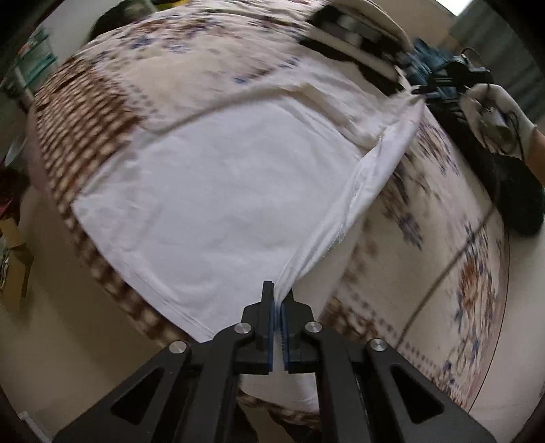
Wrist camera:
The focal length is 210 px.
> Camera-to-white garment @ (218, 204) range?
21.1 cm
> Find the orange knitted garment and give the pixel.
I don't see the orange knitted garment anywhere in the frame.
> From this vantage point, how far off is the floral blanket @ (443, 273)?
28.2 cm
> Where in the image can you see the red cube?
This photo doesn't show any red cube.
